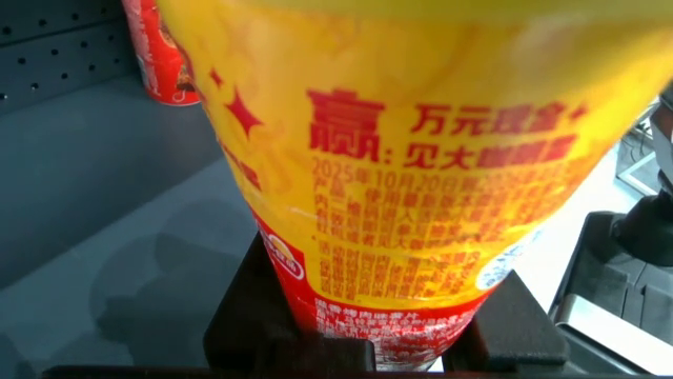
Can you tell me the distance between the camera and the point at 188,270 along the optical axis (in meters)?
0.250

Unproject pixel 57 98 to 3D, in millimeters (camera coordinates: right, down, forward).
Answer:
(-250, -84, 309)

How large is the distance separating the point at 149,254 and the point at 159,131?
0.130 meters

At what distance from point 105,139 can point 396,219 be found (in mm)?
330

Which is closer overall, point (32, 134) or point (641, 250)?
point (32, 134)

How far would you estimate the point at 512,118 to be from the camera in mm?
34

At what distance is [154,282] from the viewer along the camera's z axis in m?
0.237

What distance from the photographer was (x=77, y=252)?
0.234 m

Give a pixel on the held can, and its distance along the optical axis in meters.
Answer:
[409, 178], 0.040 meters

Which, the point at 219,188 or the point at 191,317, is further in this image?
the point at 219,188

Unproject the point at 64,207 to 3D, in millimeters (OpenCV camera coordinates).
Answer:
(-197, 11, 250)

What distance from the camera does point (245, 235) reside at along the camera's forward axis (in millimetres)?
282

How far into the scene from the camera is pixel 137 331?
8.51 inches

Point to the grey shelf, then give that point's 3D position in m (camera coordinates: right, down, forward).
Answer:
(95, 243), at (-0.169, 0.036, 0.241)

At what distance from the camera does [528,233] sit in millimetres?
49

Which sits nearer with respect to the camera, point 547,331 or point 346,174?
point 346,174

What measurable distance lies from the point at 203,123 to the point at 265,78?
0.339m

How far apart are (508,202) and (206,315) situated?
0.769ft

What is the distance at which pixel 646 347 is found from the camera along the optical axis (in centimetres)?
39.0
